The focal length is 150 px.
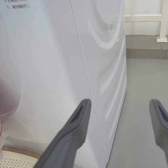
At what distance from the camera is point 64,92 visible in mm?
223

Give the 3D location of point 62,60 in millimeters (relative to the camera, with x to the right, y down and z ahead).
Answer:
(-25, -30, 190)

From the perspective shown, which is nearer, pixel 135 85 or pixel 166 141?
pixel 166 141

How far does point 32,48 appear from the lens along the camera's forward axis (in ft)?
0.630

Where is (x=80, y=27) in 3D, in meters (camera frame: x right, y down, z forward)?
(-0.004, -0.083, 0.218)

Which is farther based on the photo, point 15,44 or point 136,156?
point 136,156

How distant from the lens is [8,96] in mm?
317

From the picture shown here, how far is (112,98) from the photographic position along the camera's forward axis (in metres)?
0.431

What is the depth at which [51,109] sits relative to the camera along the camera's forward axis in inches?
10.33

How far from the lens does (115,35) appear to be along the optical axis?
0.399 meters

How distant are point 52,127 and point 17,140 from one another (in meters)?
0.157

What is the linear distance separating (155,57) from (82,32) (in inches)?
30.51

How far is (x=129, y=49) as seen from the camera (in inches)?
35.23

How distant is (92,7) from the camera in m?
0.249

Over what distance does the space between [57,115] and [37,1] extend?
176 millimetres

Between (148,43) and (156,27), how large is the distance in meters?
0.131

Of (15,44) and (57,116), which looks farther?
(57,116)
